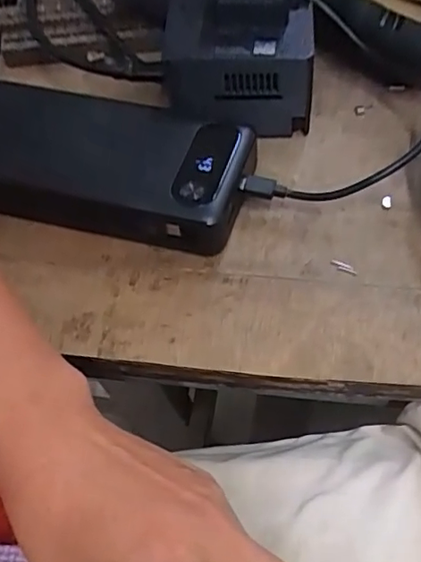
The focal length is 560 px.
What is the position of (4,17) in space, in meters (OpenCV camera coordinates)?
(-0.126, -0.156, 0.411)

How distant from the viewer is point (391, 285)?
0.269 metres

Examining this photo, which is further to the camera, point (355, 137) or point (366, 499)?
point (355, 137)

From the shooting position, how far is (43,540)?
0.585ft

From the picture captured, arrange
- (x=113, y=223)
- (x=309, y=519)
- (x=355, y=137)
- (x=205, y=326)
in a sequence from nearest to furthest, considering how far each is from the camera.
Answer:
(x=309, y=519) → (x=205, y=326) → (x=113, y=223) → (x=355, y=137)

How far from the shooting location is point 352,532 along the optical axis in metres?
0.219

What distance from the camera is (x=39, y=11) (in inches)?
16.48

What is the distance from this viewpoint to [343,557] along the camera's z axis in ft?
0.694

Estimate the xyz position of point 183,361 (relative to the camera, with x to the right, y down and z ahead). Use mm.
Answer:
(-12, 38, 256)

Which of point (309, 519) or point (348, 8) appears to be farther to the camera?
point (348, 8)

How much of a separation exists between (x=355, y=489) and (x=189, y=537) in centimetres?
9.9

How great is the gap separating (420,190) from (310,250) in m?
0.071

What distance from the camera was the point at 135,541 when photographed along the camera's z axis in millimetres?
166

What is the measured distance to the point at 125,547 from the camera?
0.165 metres

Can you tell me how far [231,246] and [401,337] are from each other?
3.87 inches

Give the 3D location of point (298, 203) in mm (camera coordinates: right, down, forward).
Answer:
(46, -37, 302)

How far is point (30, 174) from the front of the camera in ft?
1.009

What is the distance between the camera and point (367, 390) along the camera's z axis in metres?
0.245

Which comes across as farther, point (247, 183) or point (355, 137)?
point (355, 137)

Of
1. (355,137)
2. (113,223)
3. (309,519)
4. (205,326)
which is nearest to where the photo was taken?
(309,519)

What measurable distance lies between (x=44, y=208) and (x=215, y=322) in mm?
108

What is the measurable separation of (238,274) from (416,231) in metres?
0.095
